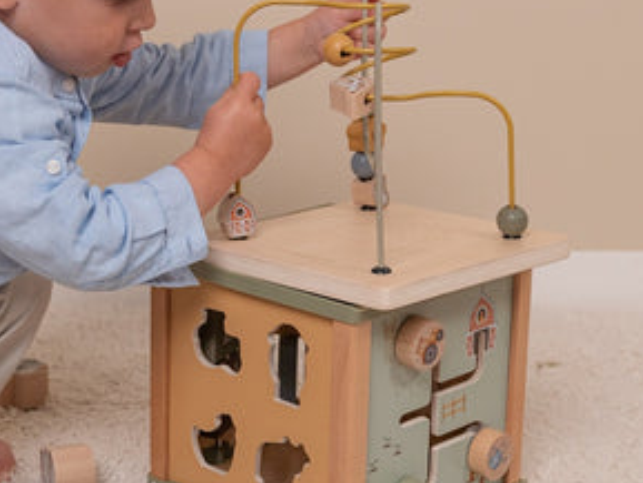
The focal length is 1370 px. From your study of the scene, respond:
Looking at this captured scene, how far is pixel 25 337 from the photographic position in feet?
3.45

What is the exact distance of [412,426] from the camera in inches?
38.8

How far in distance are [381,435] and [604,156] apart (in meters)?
0.70

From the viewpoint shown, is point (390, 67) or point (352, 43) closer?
point (352, 43)

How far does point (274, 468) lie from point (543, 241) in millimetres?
275

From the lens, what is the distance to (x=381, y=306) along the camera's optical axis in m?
0.88

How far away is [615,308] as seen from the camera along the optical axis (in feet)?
5.19

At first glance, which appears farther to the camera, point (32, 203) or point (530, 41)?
point (530, 41)

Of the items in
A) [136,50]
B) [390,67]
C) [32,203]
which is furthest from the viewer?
[390,67]

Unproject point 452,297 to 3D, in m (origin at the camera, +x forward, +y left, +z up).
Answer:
(0.99, -0.09, -0.04)

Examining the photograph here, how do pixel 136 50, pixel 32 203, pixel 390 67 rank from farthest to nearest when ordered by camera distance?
pixel 390 67, pixel 136 50, pixel 32 203

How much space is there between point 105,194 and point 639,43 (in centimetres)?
80

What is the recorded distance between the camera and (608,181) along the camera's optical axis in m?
1.57

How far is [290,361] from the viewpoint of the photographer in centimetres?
101

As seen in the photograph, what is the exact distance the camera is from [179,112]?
1.14 meters

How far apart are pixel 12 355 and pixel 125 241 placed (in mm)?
194

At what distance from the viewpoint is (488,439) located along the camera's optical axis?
1024mm

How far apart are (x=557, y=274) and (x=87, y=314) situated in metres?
0.54

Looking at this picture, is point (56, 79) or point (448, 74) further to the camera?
point (448, 74)

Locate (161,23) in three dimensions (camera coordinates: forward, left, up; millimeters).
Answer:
(1443, 170, 232)

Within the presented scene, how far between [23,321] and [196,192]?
20 centimetres

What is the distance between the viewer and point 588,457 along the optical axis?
1.16 m

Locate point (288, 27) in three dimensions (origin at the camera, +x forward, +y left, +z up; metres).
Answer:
(1.12, 0.03, 0.17)
